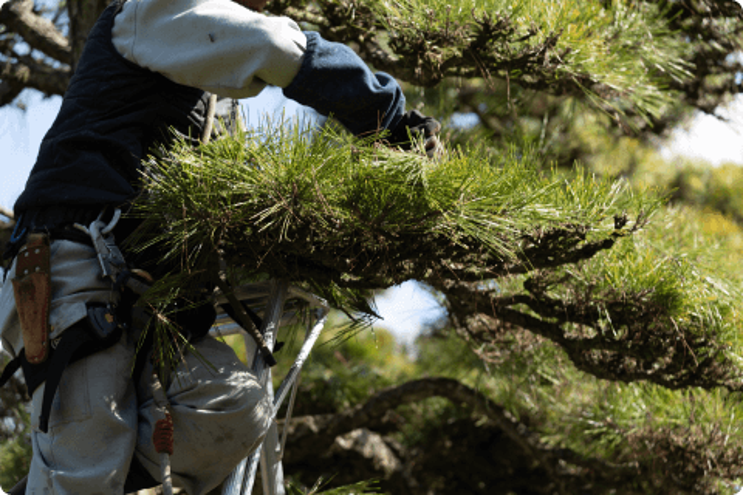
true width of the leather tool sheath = 0.06 m
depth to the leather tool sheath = 1.73 m
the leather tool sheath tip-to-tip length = 0.21 m
